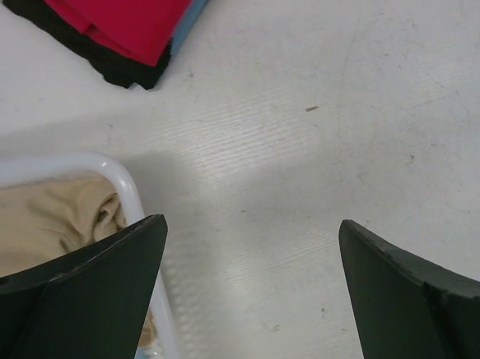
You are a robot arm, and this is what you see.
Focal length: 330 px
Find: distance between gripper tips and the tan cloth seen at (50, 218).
Approx. 170mm

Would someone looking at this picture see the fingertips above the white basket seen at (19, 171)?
No

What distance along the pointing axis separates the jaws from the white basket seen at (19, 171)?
Approx. 72mm

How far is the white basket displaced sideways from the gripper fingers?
172mm to the left

